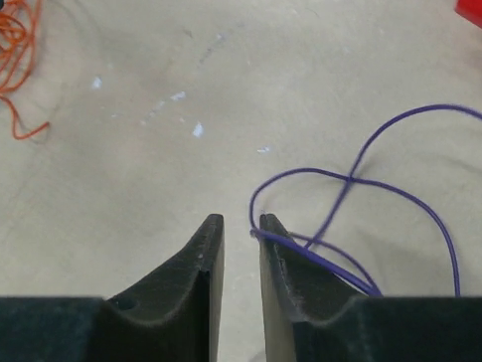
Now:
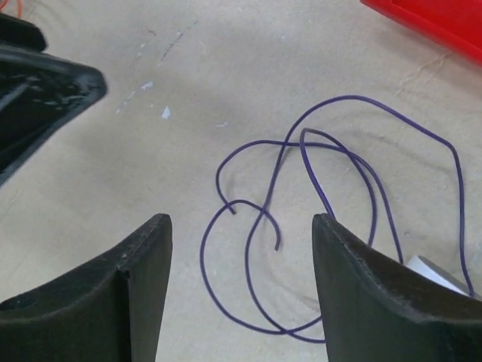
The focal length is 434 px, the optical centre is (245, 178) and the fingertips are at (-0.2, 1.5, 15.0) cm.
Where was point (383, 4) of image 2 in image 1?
out of view
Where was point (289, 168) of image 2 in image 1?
[341, 210]
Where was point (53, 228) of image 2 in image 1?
[64, 248]
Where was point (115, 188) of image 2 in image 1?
[134, 212]
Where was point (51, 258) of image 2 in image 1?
[61, 281]
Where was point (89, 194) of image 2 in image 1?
[105, 215]
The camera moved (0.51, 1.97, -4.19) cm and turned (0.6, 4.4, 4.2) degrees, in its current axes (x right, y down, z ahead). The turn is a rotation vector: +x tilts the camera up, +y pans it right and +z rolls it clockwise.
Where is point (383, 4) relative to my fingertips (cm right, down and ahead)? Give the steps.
Same point in image 1: out of view, so can't triangulate
Depth: about 19.4 cm
Right of the camera = (x - centre x) * depth / focal length = (383 - 245) * 19.4 / 434 = 6.2 cm
Down from the camera = (y - centre y) * depth / focal length = (4 - 178) * 19.4 / 434 = -7.8 cm
From the fingertips = (right, down, depth) - fingertips = (6.2, -7.8, 19.4) - (-0.2, 1.5, 15.0) = (6.4, -9.3, 4.4) cm
Between the fingers? no
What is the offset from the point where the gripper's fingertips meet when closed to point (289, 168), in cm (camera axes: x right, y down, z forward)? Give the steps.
Same point in image 1: (341, 210)
Lens distortion: small
Corrected for the turn = (341, 210) rotated by (-0.6, -4.4, -4.2) degrees = (309, 208)
Parallax in y = 208 - 168 = 40 px
Pixels from centre = 208 - 178 = 30 px
Depth = (focal length * move down - pixels from centre * move ahead) / parallax = (434 * 1.97 - 30 * (-4.19)) / 40 = (854.98 - (-125.7)) / 40 = 980.68 / 40 = 24.5 cm
Right of the camera = (x - centre x) * depth / focal length = (289 - 245) * 24.5 / 434 = 2.5 cm
Down from the camera = (y - centre y) * depth / focal length = (168 - 178) * 24.5 / 434 = -0.6 cm
From the fingertips = (right, down, depth) - fingertips = (2.5, -0.6, 24.5) - (-0.2, 1.5, 15.0) = (2.7, -2.1, 9.5) cm
Between the fingers? no
